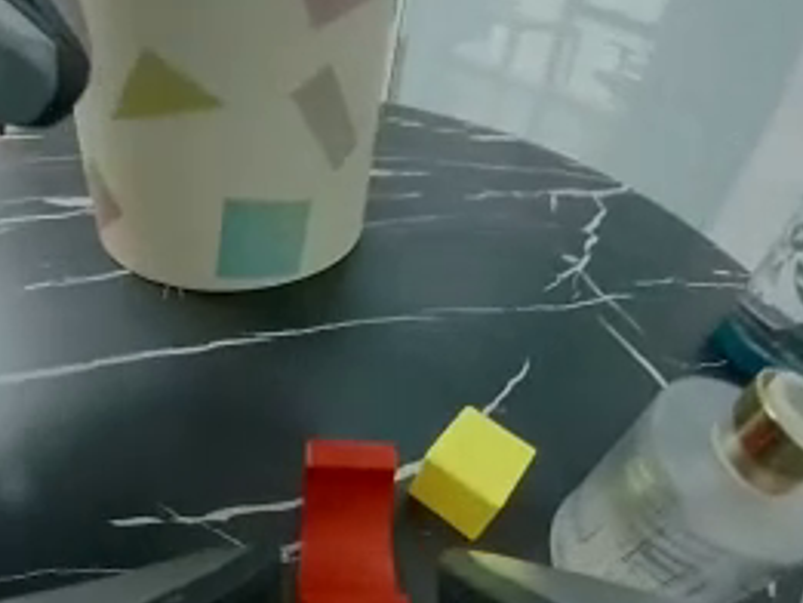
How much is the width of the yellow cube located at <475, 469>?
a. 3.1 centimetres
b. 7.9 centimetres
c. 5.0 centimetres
a
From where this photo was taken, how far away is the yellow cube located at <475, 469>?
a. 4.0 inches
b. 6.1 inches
b
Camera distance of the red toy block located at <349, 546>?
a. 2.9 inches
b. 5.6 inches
b
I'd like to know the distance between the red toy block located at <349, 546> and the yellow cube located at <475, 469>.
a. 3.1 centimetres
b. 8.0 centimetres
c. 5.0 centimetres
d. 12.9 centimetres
c
